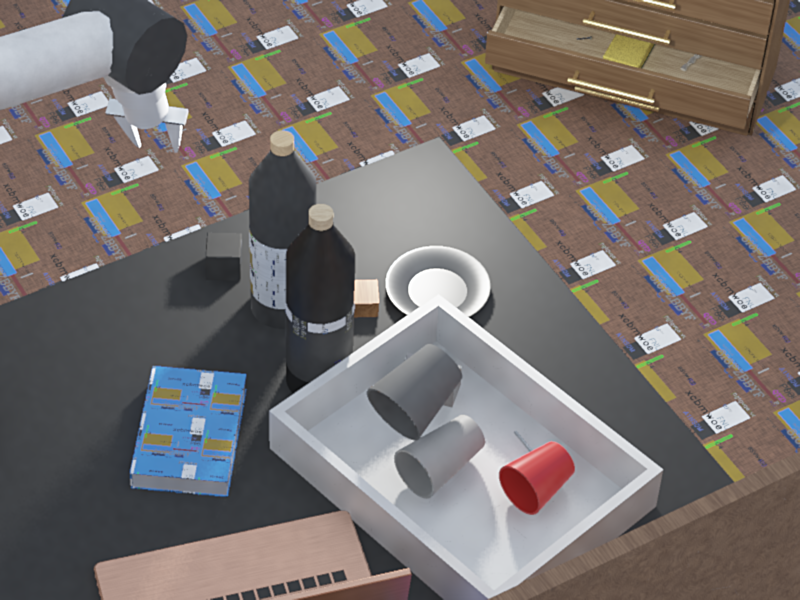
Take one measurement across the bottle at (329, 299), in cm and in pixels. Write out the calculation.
Physical span ~ 8.7 cm
Endpoints: (285, 299), (354, 299)
Span in pixels = 354 - 285 = 69 px
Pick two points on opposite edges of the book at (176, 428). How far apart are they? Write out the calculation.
Physical span ~ 12.6 cm
Endpoints: (141, 423), (237, 439)
Span in pixels = sqrt((237 - 141)**2 + (439 - 423)**2) = 97 px
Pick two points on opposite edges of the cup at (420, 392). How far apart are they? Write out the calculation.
Physical span ~ 7.4 cm
Endpoints: (396, 368), (438, 410)
Span in pixels = sqrt((438 - 396)**2 + (410 - 368)**2) = 59 px
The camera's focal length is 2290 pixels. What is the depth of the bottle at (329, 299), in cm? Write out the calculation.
Depth = focal length * physical span / span in pixels = 2290 * 8.7 / 69 = 288.7 cm
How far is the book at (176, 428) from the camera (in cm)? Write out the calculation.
Depth = focal length * physical span / span in pixels = 2290 * 12.6 / 97 = 297.5 cm
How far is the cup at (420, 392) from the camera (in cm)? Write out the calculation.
Depth = focal length * physical span / span in pixels = 2290 * 7.4 / 59 = 287.2 cm
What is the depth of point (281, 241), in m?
2.970
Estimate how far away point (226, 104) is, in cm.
451.1
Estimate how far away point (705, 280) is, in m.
4.232
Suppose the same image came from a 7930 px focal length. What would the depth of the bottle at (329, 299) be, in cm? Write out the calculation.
Depth = focal length * physical span / span in pixels = 7930 * 8.7 / 69 = 999.9 cm
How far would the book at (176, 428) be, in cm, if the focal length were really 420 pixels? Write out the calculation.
Depth = focal length * physical span / span in pixels = 420 * 12.6 / 97 = 54.6 cm
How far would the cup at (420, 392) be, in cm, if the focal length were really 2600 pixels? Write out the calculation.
Depth = focal length * physical span / span in pixels = 2600 * 7.4 / 59 = 326.1 cm
